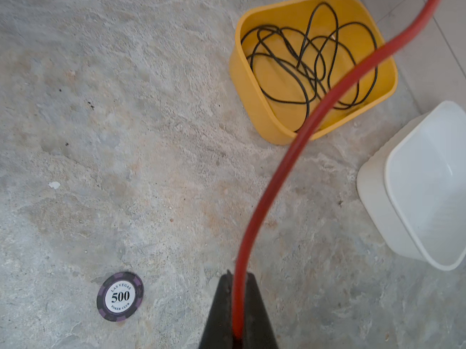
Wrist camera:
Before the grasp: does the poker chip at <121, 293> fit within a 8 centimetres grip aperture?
yes

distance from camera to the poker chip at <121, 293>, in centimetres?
23.1 centimetres

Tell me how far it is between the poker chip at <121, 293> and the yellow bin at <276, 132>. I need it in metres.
0.220 metres

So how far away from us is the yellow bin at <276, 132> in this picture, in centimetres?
28.1 centimetres

